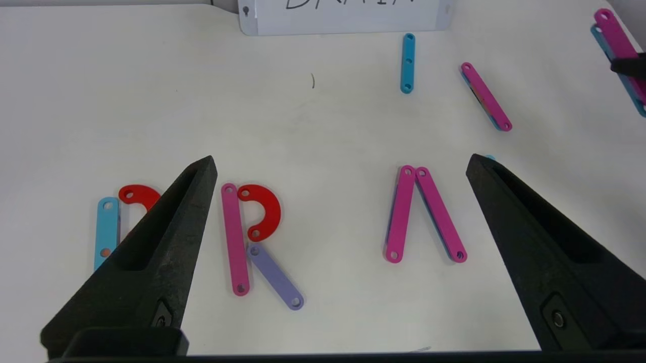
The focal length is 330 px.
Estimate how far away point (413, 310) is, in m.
0.37
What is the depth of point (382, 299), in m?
0.37
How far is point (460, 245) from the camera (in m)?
0.40
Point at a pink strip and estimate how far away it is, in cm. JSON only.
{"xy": [438, 210], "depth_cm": 41.7}
